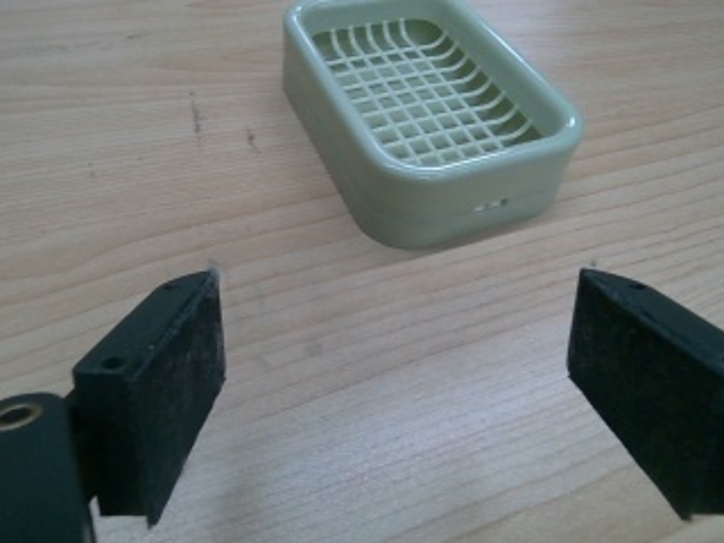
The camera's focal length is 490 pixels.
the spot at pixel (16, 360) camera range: 14.1 centimeters
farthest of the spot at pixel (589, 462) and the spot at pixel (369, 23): the spot at pixel (369, 23)
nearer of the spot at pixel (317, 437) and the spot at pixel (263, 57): the spot at pixel (317, 437)
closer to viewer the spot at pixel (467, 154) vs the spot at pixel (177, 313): the spot at pixel (177, 313)
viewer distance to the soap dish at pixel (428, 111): 19.7 centimeters
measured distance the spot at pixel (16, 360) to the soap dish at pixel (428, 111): 16.7 centimeters
